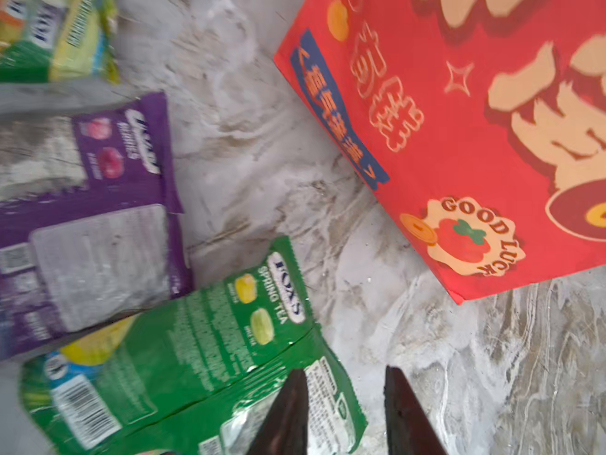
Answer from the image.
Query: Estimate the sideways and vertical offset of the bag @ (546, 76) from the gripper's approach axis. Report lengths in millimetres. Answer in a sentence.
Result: Go 74mm to the right and 77mm up.
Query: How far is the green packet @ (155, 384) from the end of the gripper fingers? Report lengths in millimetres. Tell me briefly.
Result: 121mm from the fingertips.
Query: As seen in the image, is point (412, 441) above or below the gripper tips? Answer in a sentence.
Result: In the image, point (412, 441) is below the gripper tips.
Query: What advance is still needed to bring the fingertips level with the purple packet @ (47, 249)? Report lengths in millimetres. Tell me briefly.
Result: Around 70mm to go.
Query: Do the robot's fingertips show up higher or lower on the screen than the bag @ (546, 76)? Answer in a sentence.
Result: In the camera image, the robot's fingertips appear lower than the bag @ (546, 76).
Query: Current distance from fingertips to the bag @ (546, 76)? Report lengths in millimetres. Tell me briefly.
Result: About 124mm straight-line.
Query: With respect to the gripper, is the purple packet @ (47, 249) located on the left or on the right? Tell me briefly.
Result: From what I can see, left.
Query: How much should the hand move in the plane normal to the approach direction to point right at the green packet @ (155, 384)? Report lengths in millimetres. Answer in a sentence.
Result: Go 98mm to the left and 58mm down.
